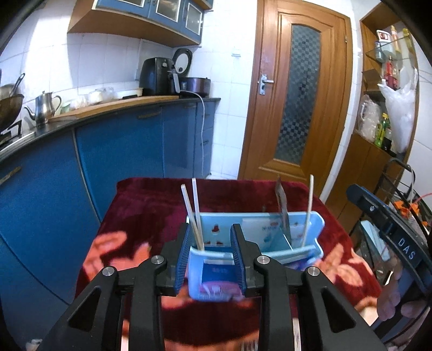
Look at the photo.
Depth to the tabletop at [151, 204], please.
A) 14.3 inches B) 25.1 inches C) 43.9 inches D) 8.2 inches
A)
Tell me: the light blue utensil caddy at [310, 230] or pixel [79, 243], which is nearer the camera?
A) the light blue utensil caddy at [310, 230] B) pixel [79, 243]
A)
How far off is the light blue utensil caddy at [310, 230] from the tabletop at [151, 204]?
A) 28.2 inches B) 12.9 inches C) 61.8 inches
B)
